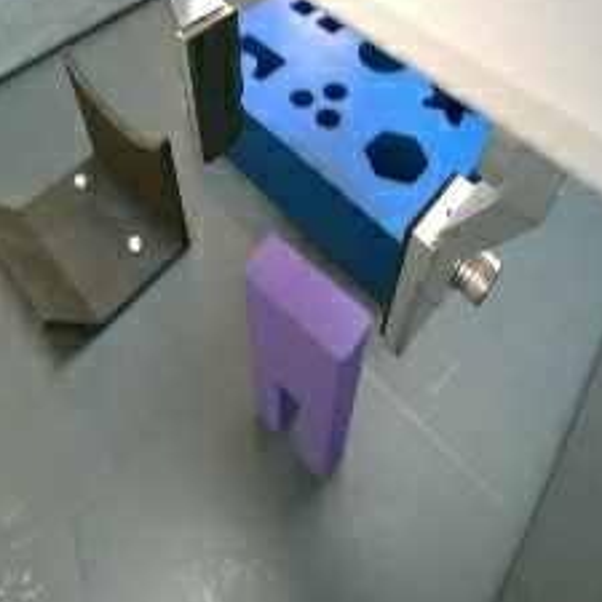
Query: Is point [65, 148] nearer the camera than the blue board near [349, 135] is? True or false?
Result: false
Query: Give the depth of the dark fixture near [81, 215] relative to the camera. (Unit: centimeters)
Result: The camera is 31.2 centimeters from the dark fixture near [81, 215].
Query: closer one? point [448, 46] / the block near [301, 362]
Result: Going with point [448, 46].
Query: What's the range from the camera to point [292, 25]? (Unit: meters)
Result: About 0.363 meters from the camera.
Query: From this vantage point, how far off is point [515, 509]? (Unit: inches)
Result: Somewhere near 9.1 inches.
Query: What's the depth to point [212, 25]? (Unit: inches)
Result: The camera is 5.0 inches from point [212, 25].
